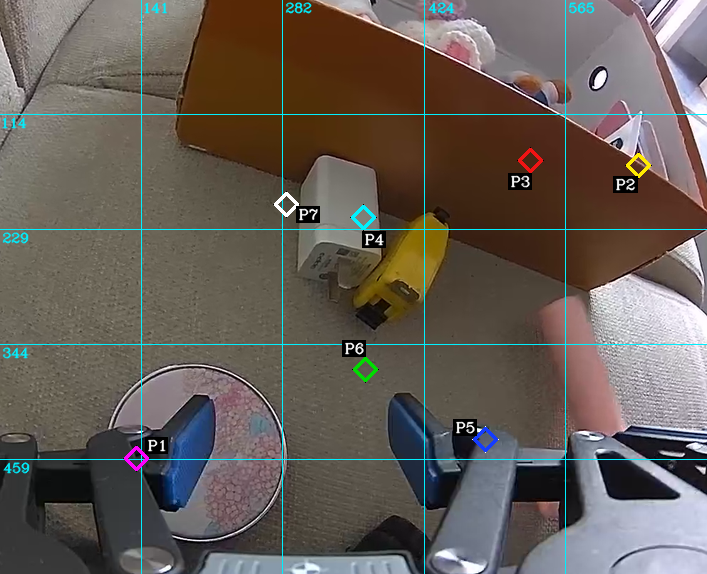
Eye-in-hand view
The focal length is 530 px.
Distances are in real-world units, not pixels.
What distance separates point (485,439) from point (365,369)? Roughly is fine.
15 cm.
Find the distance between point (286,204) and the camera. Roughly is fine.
28 cm.
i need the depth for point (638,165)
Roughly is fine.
23 cm.
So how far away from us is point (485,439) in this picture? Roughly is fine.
10 cm.
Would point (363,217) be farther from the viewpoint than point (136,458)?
Yes.
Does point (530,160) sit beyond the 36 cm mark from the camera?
No.
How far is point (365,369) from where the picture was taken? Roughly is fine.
25 cm.
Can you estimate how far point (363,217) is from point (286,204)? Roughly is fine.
5 cm.
